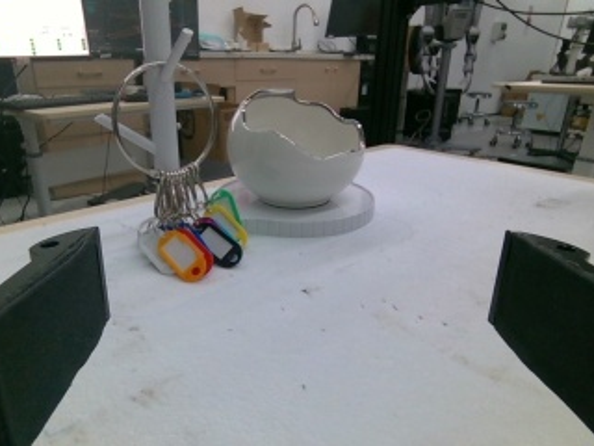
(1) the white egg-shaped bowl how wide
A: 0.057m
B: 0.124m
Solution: B
